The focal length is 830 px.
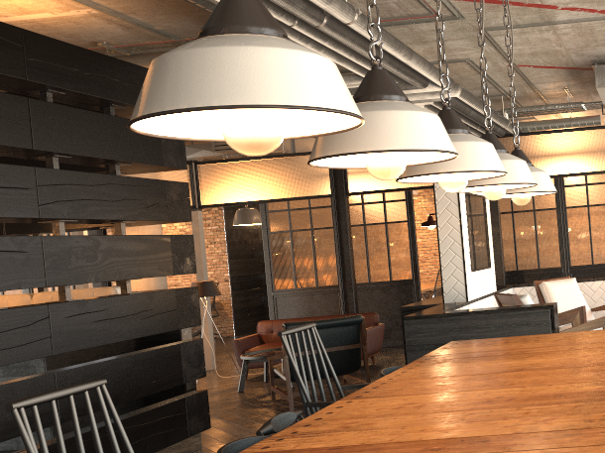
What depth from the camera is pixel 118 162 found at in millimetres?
6240

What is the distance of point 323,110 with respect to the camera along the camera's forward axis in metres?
1.38

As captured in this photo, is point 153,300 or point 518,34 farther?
point 518,34

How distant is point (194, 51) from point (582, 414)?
1.57 m

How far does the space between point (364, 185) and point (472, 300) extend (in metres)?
3.74

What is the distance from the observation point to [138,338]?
6.24 meters

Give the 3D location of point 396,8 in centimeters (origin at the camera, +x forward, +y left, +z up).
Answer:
(624, -65, 159)

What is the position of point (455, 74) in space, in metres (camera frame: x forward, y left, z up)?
(8.57, -1.49, 1.57)

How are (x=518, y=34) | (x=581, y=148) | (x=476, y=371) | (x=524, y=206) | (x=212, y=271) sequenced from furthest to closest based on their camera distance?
(x=212, y=271) → (x=524, y=206) → (x=581, y=148) → (x=518, y=34) → (x=476, y=371)

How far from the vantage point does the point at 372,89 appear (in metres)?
2.08

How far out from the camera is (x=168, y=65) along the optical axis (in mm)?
1416

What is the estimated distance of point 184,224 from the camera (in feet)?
57.9

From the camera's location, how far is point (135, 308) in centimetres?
615

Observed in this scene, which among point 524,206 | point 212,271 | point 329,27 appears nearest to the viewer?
point 329,27

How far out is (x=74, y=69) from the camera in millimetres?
5889

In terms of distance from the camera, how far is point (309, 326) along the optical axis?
4.09m

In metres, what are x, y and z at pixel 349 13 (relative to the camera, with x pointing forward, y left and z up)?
(5.06, -0.27, 1.23)

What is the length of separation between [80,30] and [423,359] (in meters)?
4.02

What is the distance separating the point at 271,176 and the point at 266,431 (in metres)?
8.45

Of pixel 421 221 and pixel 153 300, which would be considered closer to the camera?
pixel 153 300

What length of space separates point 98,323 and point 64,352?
12.9 inches

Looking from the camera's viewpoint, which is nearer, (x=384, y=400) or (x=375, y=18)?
(x=384, y=400)

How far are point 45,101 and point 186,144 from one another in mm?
7499
